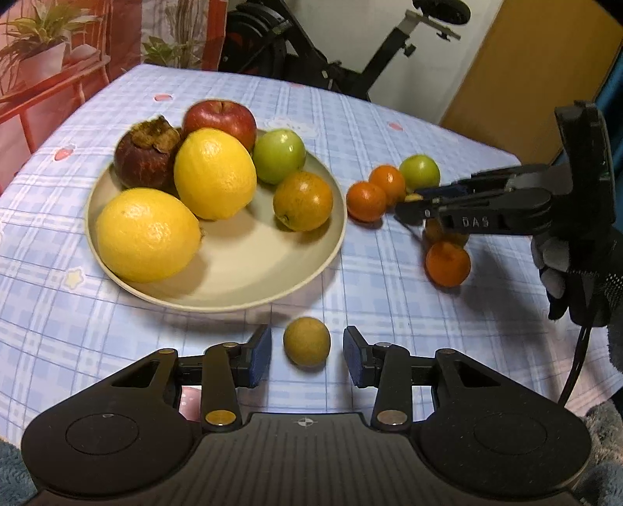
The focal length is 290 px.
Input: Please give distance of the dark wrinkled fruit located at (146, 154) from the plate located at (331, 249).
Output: 5.8 inches.
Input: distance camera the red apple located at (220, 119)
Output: 7.8 inches.
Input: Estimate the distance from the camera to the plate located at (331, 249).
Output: 7.6 inches.
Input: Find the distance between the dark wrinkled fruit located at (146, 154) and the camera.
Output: 6.7 inches.
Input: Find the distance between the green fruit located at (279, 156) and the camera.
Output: 8.6 inches.
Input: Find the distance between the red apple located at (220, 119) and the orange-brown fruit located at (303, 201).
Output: 3.7 inches.
